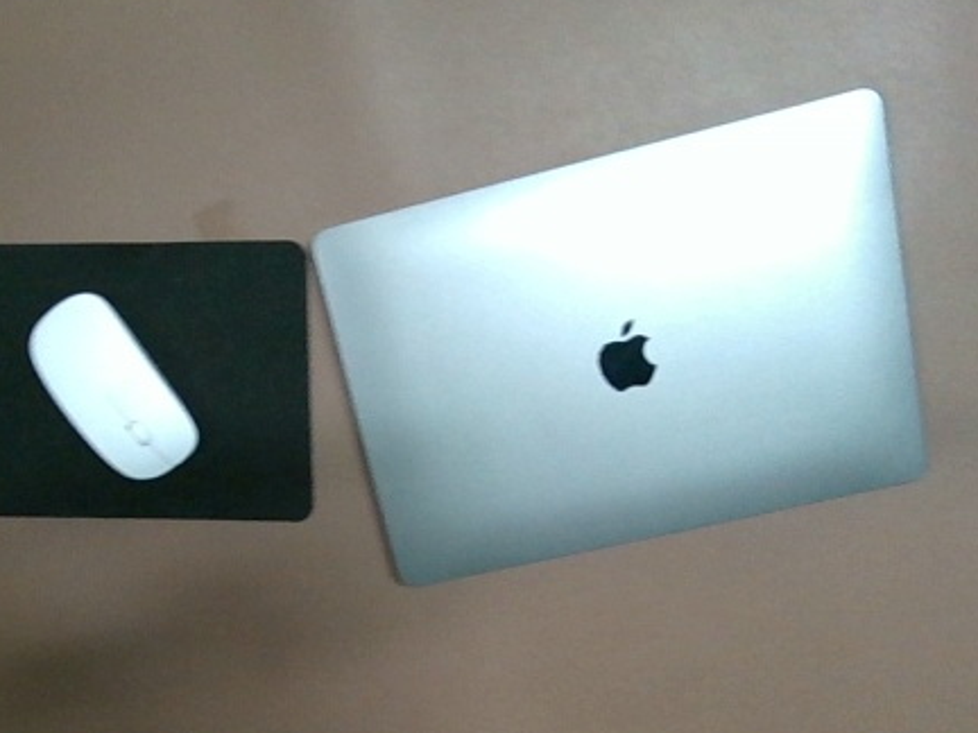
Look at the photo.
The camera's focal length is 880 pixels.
Input: How long is the laptop lid at <639, 342> please? A rough figure will do.
Output: 30 cm
Input: 9.1 cm of clearance, enough for the laptop lid at <639, 342>? Reply YES or NO.
Output: NO
Input: Checking: how far is the laptop lid at <639, 342> from my camera right now? A rough figure will do.
Output: 48 cm
